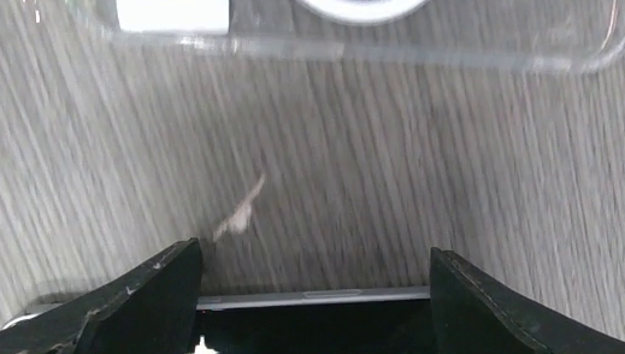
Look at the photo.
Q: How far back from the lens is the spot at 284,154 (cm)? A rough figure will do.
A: 15 cm.
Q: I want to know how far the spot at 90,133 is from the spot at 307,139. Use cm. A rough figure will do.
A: 6 cm.
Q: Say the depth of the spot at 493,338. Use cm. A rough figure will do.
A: 9 cm.
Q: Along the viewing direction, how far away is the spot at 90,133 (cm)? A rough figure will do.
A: 15 cm.
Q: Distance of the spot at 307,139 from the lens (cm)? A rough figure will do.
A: 15 cm.
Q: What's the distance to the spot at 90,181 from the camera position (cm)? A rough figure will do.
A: 15 cm.
